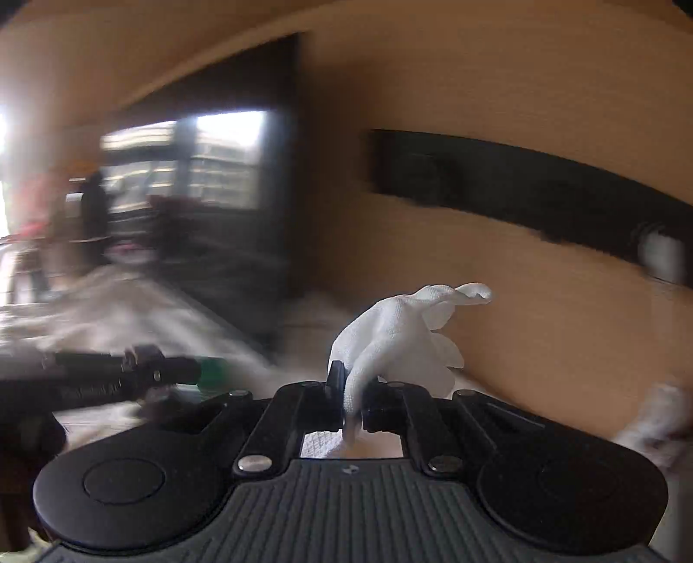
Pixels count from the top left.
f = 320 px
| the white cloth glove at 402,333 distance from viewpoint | 0.124 m |
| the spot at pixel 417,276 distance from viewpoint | 0.411 m |
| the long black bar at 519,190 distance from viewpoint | 0.285 m |
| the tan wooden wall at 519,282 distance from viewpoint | 0.333 m |
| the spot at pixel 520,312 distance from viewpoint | 0.343 m |
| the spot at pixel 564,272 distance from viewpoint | 0.296 m |
